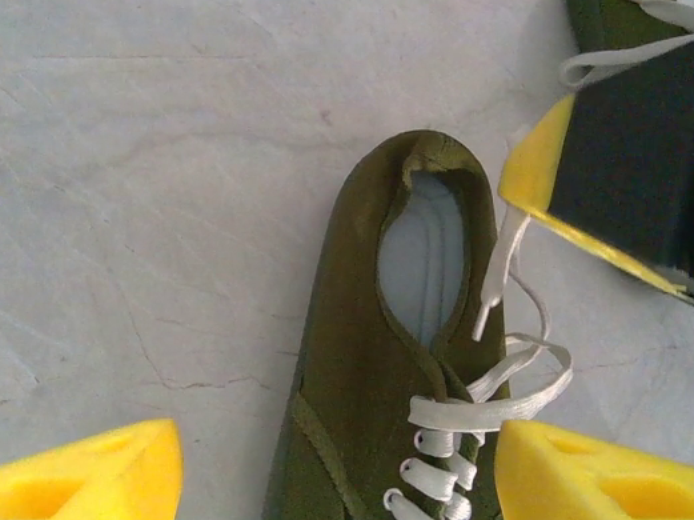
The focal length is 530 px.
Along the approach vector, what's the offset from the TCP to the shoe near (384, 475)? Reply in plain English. Estimated 6.4 centimeters.
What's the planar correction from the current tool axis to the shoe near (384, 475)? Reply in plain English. Move the gripper 1.7 centimeters right and 8.1 centimeters down.
